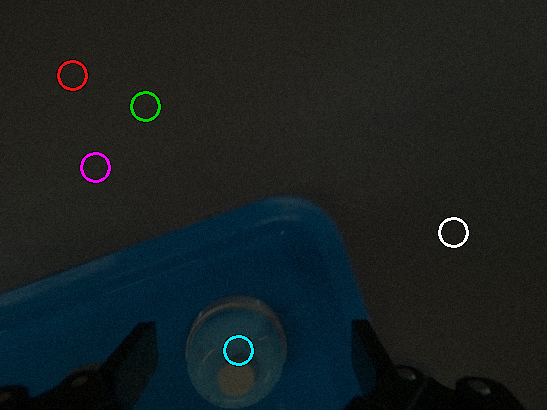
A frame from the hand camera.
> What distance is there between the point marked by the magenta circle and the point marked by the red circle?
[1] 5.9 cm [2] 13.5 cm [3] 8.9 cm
[1]
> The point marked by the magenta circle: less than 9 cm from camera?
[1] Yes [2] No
[2]
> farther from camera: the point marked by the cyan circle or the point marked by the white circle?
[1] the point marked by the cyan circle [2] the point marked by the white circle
[2]
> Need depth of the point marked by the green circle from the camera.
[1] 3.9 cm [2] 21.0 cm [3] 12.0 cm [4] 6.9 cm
[2]
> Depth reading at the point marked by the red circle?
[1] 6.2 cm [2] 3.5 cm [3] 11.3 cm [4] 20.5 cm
[4]
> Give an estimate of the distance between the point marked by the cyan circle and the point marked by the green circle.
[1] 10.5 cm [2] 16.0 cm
[2]
